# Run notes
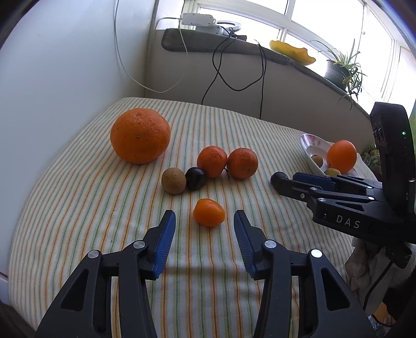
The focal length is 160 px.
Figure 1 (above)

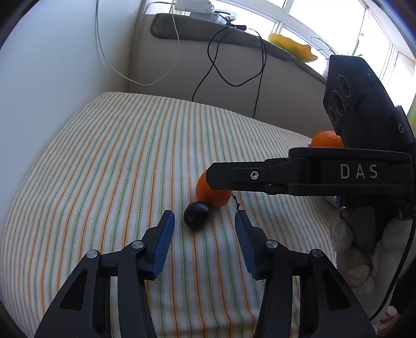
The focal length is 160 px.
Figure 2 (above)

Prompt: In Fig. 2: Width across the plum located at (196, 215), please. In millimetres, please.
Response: roughly 19 millimetres

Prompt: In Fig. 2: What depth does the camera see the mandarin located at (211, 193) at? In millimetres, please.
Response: Roughly 129 millimetres from the viewpoint.

